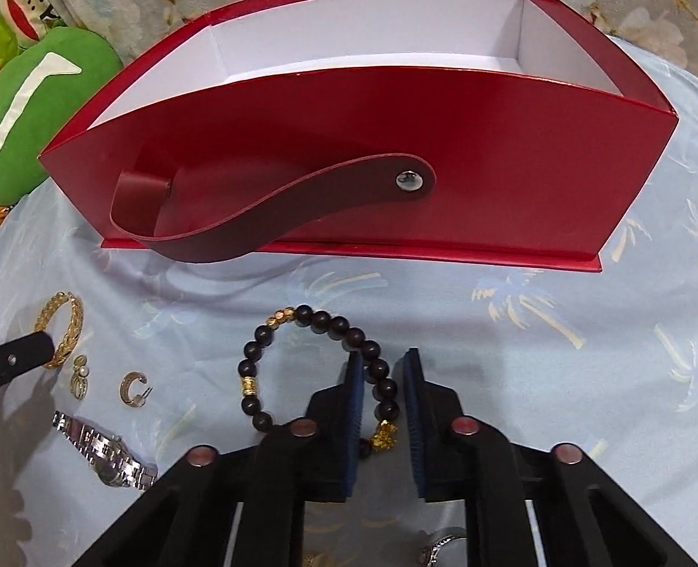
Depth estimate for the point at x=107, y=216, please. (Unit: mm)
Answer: 177 mm.
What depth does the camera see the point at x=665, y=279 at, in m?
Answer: 0.124 m.
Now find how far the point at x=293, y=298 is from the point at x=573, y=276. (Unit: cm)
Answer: 13.3 cm.
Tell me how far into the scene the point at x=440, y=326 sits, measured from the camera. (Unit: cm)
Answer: 13.4 cm.
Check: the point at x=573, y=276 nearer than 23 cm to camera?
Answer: Yes.
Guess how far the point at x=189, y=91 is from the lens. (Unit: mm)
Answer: 270 mm.
